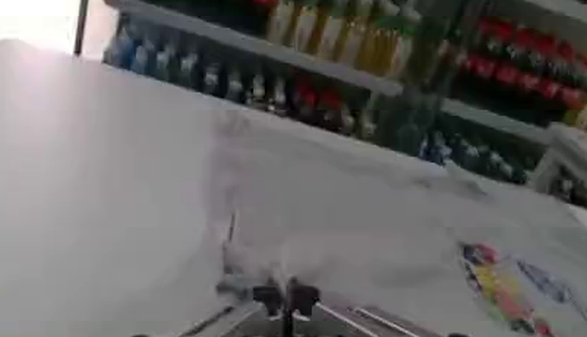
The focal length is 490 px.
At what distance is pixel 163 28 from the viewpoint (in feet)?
5.061

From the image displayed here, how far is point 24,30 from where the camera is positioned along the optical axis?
75.92 inches

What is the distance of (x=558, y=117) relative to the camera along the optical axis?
1568 millimetres

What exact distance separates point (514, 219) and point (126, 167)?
501 millimetres

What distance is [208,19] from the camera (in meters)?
1.328

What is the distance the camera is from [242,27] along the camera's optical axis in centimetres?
136.4

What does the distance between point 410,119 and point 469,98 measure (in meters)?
0.220

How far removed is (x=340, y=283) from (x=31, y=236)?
0.796 ft

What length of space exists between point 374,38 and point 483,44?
0.324m

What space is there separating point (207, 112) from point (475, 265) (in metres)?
0.365

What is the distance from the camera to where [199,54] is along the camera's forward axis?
1524 millimetres

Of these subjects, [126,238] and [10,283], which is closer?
[10,283]

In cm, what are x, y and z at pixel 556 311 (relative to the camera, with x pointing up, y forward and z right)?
(-14.1, 49.3, 25.8)

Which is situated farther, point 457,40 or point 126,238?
point 457,40

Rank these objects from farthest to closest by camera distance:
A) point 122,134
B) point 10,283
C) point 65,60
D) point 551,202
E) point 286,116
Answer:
1. point 286,116
2. point 551,202
3. point 65,60
4. point 122,134
5. point 10,283

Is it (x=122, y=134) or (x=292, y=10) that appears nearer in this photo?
(x=122, y=134)

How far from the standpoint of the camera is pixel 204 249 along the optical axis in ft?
1.262

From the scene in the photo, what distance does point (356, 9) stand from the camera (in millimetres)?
1383

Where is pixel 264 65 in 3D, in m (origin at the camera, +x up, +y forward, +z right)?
(0.342, 1.609, -0.101)

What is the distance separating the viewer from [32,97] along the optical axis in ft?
1.658

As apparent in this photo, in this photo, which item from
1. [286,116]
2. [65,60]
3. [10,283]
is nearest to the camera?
[10,283]

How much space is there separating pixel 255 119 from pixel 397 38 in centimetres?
88.7

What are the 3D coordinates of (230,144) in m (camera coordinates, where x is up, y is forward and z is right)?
(0.028, 0.562, -0.075)
